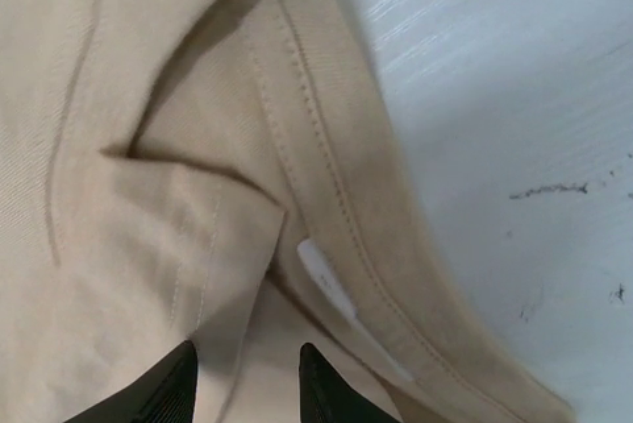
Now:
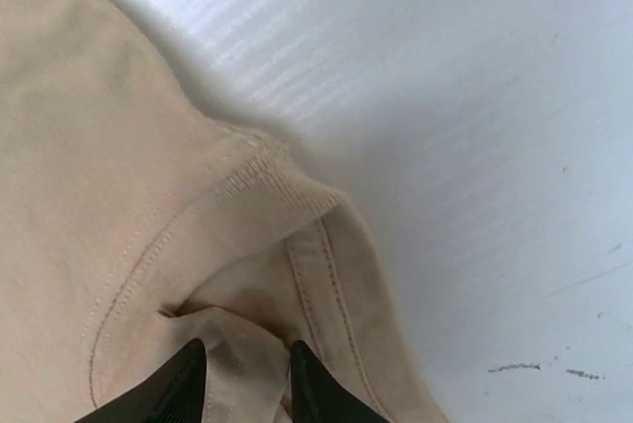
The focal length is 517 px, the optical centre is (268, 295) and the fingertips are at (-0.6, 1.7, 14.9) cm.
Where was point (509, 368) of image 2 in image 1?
[541, 192]
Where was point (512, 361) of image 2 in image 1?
[545, 182]
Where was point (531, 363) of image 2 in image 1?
[573, 183]
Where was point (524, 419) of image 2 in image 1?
[566, 276]
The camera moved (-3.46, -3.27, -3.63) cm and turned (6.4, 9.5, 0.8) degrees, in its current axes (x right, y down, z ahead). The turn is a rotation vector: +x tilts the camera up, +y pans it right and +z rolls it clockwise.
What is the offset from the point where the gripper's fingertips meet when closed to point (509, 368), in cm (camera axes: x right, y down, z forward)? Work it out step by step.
In image 1: (541, 192)
Lens distortion: small
Corrected for the turn = (541, 192) rotated by (-6.4, -9.5, -0.8) degrees = (435, 253)
Shift in y = 253 - 368 = -115 px
Pixels from centre = 253 - 295 = -42 px
Depth = (focal length · move down - pixels from centre · move ahead) / shift = (517 · (-3.27) - (-42) · (-3.63)) / (-115) = (-1690.59 - 152.46) / (-115) = -1843.05 / (-115) = 16.0 cm
Right of the camera = (x - centre x) · depth / focal length = (509 - 268) · 16.0 / 517 = 7.5 cm
Down from the camera = (y - centre y) · depth / focal length = (368 - 295) · 16.0 / 517 = 2.3 cm
Offset = (right, down, depth) - fingertips = (7.5, 2.3, 16.0) - (-0.6, 1.7, 14.9) = (8.1, 0.6, 1.1) cm
Between the fingers? no
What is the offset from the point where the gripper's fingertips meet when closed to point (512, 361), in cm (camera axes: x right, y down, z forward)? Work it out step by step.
In image 1: (545, 182)
Lens distortion: small
Corrected for the turn = (545, 182) rotated by (-6.4, -9.5, -0.8) degrees = (438, 244)
Shift in y = 244 - 361 = -117 px
Pixels from centre = 244 - 295 = -51 px
Depth = (focal length · move down - pixels from centre · move ahead) / shift = (517 · (-3.27) - (-51) · (-3.63)) / (-117) = (-1690.59 - 185.13) / (-117) = -1875.72 / (-117) = 16.0 cm
Right of the camera = (x - centre x) · depth / focal length = (512 - 268) · 16.0 / 517 = 7.6 cm
Down from the camera = (y - centre y) · depth / focal length = (361 - 295) · 16.0 / 517 = 2.0 cm
Offset = (right, down, depth) - fingertips = (7.6, 2.0, 16.0) - (-0.6, 1.7, 14.9) = (8.2, 0.3, 1.1) cm
Between the fingers? no
